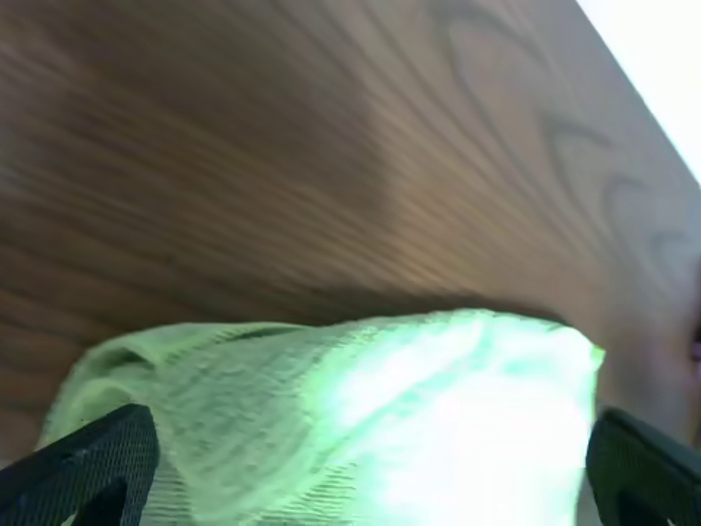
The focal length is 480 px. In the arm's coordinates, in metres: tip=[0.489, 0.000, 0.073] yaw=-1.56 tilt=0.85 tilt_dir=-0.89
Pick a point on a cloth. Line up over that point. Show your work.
Cloth: pixel (381, 421)
Where the gripper would land: (201, 369)
Error right in the image ~ 0.063 m
Error up in the image ~ -0.025 m
Image right, in the arm's axes = (cos(yaw), sin(yaw)) = (cos(-1.56), sin(-1.56)) = (0.011, -1.000)
Image up, in the arm's axes = (-sin(yaw), cos(yaw)) = (1.000, 0.011)
Move = error right * image right + error up * image up = 0.063 * (0.011, -1.000) + (-0.025) * (1.000, 0.011) = (-0.024, -0.063) m
New position = tip + move = (0.489, 0.000) + (-0.024, -0.063) = (0.465, -0.063) m
Distance to move = sqrt((-0.024)**2 + (-0.063)**2) = 0.067 m
Lined up to begin with (within 0.02 m)? 0.067 >= 0.02, so no
